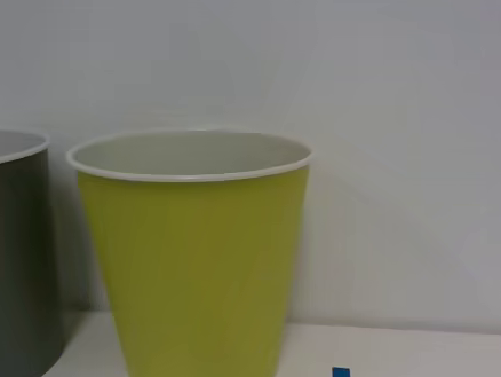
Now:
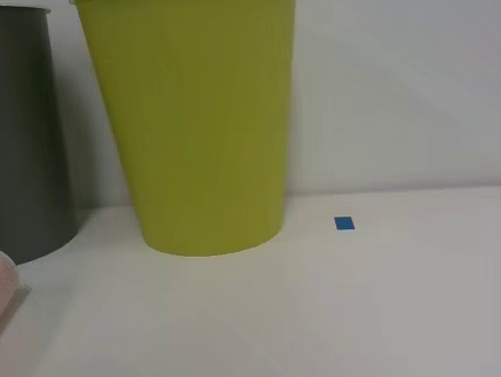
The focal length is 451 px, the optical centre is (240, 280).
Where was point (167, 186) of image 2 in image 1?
[155, 351]
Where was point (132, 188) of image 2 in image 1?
[120, 335]
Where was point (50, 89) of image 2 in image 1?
[44, 224]
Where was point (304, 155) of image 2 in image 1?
[309, 284]
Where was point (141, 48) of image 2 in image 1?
[135, 233]
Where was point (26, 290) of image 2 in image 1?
out of view
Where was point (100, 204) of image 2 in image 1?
[92, 308]
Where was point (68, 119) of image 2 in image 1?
[65, 228]
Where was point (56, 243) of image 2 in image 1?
[38, 373]
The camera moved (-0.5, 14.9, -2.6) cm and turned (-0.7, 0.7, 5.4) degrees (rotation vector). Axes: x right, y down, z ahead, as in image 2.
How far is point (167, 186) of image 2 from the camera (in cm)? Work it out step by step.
Same point in image 1: (155, 351)
Lens distortion: small
With the camera's turn undone = (155, 351) rotated by (0.7, -0.7, -5.4) degrees = (156, 353)
Shift in y = 353 − 186 = 167 px
Pixels from centre = 353 − 280 = 73 px
Depth = (focal length × move down − pixels from centre × move ahead) ÷ shift = (451 × 14.9 − 73 × (-2.6)) ÷ 167 = (6719.9 − (-189.8)) ÷ 167 = 6909.7 ÷ 167 = 41.4 cm
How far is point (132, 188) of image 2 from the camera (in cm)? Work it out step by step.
Same point in image 1: (120, 335)
Lens distortion: small
With the camera's turn undone = (120, 335) rotated by (0.7, -0.7, -5.4) degrees = (120, 341)
Shift in y = 341 − 188 = 153 px
Pixels from centre = 341 − 280 = 61 px
Depth = (focal length × move down − pixels from centre × move ahead) ÷ shift = (451 × 14.9 − 61 × (-2.6)) ÷ 153 = (6719.9 − (-158.6)) ÷ 153 = 6878.5 ÷ 153 = 45.0 cm
